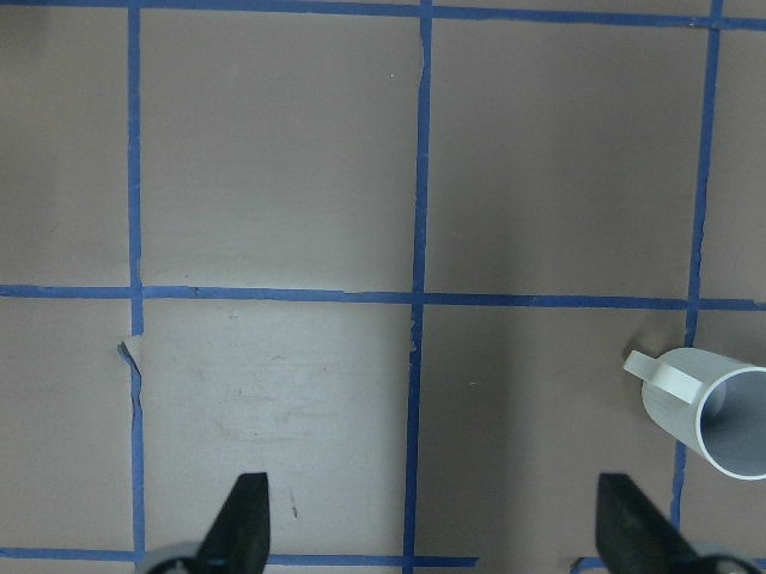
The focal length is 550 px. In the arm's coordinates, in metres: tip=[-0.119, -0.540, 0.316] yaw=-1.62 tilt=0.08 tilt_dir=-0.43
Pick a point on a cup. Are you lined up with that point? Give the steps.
Cup: at (703, 395)
Going straight down, the gripper lands at: (393, 339)
Offset right in the picture ≈ 0.217 m
Offset up in the picture ≈ -0.033 m
Picture right, in the arm's axes = (cos(yaw), sin(yaw)) = (cos(-1.62), sin(-1.62)) = (-0.049, -0.999)
Picture up, in the arm's axes = (-sin(yaw), cos(yaw)) = (0.999, -0.049)
Move = offset right * picture right + offset up * picture up = 0.217 * (-0.049, -0.999) + (-0.033) * (0.999, -0.049) = (-0.044, -0.215) m
Target = tip + move = (-0.119, -0.540) + (-0.044, -0.215) = (-0.163, -0.755) m
Length of the move = sqrt((-0.044)^2 + (-0.215)^2) = 0.219 m
Lined up (within 0.02 m)? 0.219 >= 0.02, so no
